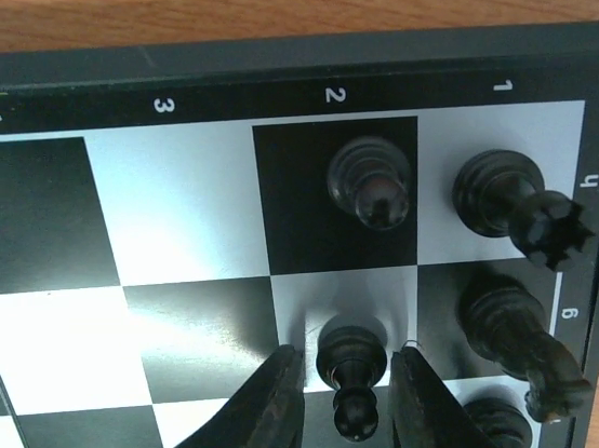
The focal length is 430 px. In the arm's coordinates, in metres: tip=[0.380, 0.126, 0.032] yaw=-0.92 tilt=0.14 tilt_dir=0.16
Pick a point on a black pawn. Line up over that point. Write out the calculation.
Black pawn: at (351, 356)
Where the gripper would land: (351, 370)
Error right in the picture ~ -0.001 m
Error up in the picture ~ 0.006 m
Picture right, in the arm's axes = (cos(yaw), sin(yaw)) = (cos(-0.92), sin(-0.92)) = (0.606, -0.796)
Picture up, in the arm's axes = (-sin(yaw), cos(yaw)) = (0.796, 0.606)
Move = error right * picture right + error up * picture up = -0.001 * (0.606, -0.796) + 0.006 * (0.796, 0.606) = (0.004, 0.004) m
Target = tip + move = (0.380, 0.126) + (0.004, 0.004) = (0.384, 0.130) m
Distance to move = sqrt(0.004**2 + 0.004**2) = 0.006 m
Lined up to begin with (within 0.02 m)? 0.006 < 0.02, so yes
